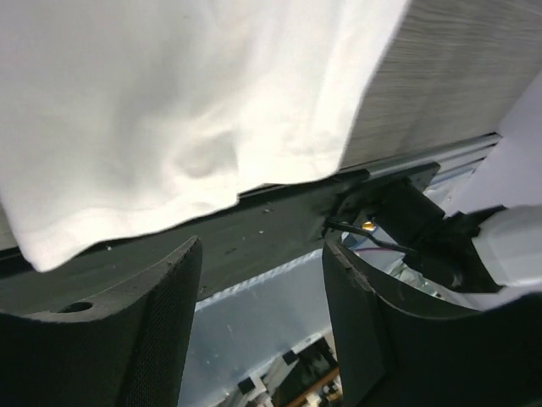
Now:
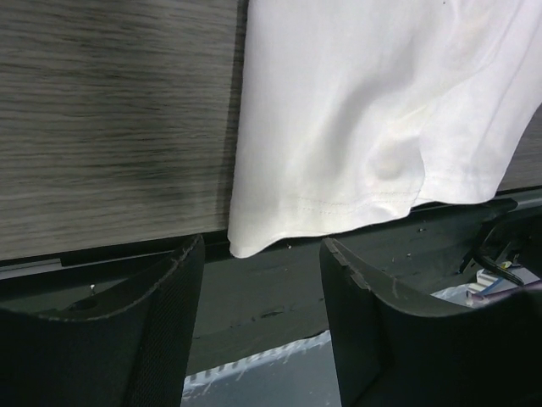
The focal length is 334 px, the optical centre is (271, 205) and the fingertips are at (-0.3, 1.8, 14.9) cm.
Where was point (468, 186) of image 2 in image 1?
[304, 165]
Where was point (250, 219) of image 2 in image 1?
[40, 236]
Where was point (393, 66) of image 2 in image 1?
[156, 80]
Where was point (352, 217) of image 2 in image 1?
[168, 215]
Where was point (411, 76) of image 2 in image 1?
[179, 88]
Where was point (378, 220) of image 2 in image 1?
[202, 213]
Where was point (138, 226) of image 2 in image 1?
out of view
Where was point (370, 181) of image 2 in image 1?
[180, 181]
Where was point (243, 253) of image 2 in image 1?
[47, 264]
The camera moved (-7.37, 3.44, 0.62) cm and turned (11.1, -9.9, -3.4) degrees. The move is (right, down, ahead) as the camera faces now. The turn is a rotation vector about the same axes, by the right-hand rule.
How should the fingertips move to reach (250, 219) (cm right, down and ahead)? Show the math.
Match in image 1: (40, 236)
Lens distortion: small
Corrected for the turn = (40, 236) rotated by (-11.1, 9.9, 3.4) degrees = (108, 286)
Disparity in x = 108 - 250 = -142 px
Pixels from centre = 108 - 271 = -163 px
Depth = (focal length * move right - pixels from centre * move ahead) / disparity = (334 * (-7.37) - (-163) * 0.62) / (-142) = (-2461.58 - (-101.06)) / (-142) = -2360.52 / (-142) = 16.6 cm
Right of the camera = (x - centre x) * depth / focal length = (250 - 271) * 16.6 / 334 = -1.0 cm
Down from the camera = (y - centre y) * depth / focal length = (219 - 205) * 16.6 / 334 = 0.7 cm
Offset = (right, down, depth) - fingertips = (-1.0, 0.7, 16.6) - (-0.3, 1.8, 14.9) = (-0.7, -1.1, 1.7) cm
Is that point where the fingertips would close? no
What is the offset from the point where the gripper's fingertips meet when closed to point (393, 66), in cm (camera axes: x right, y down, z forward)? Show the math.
Match in image 1: (156, 80)
Lens distortion: small
Corrected for the turn = (156, 80) rotated by (-11.1, 9.9, 3.4) degrees = (227, 149)
Disparity in x = 227 - 393 = -166 px
Pixels from centre = 227 - 271 = -44 px
Depth = (focal length * move right - pixels from centre * move ahead) / disparity = (334 * (-7.37) - (-44) * 0.62) / (-166) = (-2461.58 - (-27.28)) / (-166) = -2434.3 / (-166) = 14.7 cm
Right of the camera = (x - centre x) * depth / focal length = (393 - 271) * 14.7 / 334 = 5.4 cm
Down from the camera = (y - centre y) * depth / focal length = (66 - 205) * 14.7 / 334 = -6.1 cm
Offset = (right, down, depth) - fingertips = (5.4, -6.1, 14.7) - (-0.3, 1.8, 14.9) = (5.7, -7.9, -0.2) cm
Is that point where the fingertips would close? no
